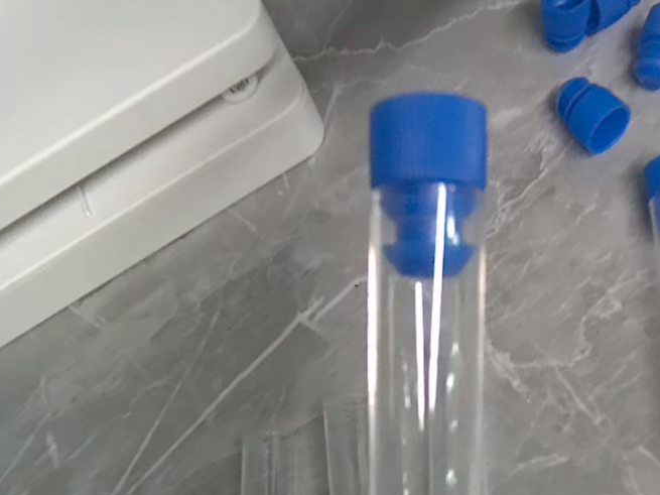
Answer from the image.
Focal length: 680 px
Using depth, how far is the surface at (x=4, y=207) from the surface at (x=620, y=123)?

0.175 m.

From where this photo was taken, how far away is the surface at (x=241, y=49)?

0.194 m.

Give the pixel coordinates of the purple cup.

I can't spot any purple cup.

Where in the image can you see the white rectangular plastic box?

(x=26, y=113)

